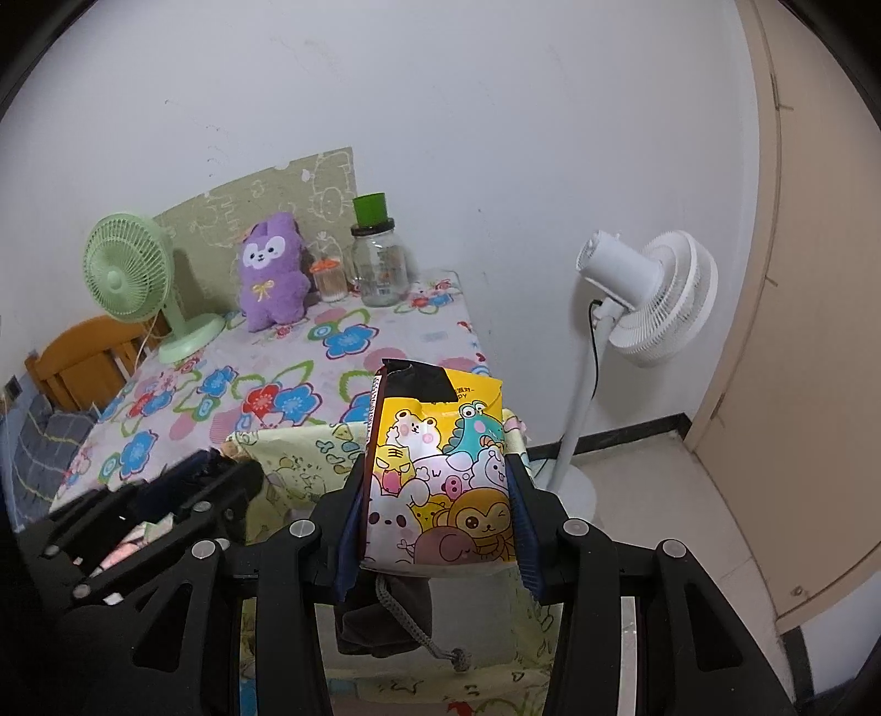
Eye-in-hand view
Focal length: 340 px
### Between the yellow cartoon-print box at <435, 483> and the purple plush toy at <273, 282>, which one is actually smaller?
yellow cartoon-print box

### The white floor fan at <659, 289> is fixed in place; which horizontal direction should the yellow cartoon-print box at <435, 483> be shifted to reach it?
right

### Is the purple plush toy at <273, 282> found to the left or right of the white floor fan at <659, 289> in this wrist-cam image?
left

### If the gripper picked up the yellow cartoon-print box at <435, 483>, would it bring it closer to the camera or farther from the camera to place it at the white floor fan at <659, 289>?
farther

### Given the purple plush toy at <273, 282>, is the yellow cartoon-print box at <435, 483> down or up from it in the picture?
down

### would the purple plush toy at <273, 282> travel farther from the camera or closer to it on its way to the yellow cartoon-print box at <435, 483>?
closer

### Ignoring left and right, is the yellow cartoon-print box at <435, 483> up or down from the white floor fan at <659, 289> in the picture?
down

